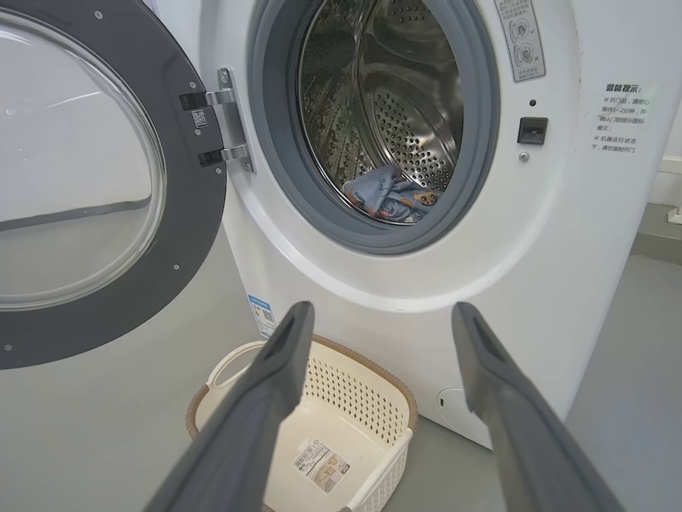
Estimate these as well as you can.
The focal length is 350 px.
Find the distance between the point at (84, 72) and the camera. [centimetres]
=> 36.0 cm
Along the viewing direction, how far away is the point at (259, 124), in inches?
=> 18.2 in
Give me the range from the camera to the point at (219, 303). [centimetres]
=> 89.9 cm
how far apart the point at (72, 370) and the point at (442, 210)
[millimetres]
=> 827 mm
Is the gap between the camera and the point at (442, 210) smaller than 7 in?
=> Nope
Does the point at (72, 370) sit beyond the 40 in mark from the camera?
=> Nope
